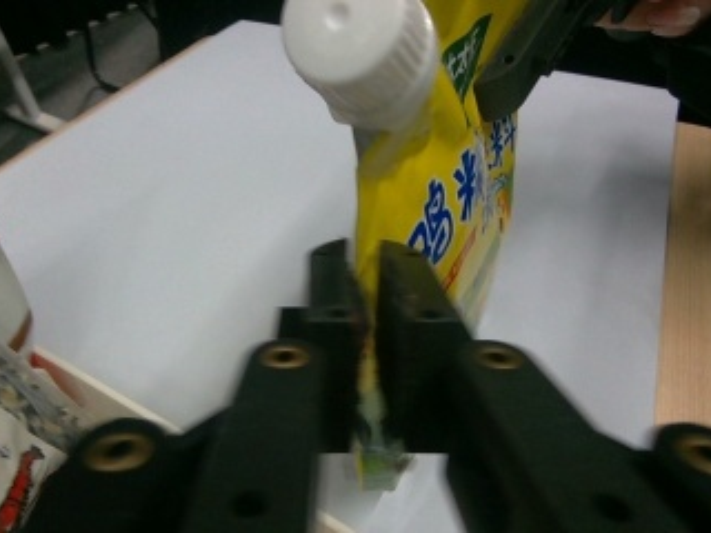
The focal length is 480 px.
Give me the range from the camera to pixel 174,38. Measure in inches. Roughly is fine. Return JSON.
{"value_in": 54}
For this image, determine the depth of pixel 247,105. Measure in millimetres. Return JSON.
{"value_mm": 461}
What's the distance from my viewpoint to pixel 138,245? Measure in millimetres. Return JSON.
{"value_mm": 329}
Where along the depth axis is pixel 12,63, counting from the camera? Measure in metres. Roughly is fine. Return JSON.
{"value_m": 1.45}
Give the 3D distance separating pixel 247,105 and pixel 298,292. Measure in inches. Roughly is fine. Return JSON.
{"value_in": 10}
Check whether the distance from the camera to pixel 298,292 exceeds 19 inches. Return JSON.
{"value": false}
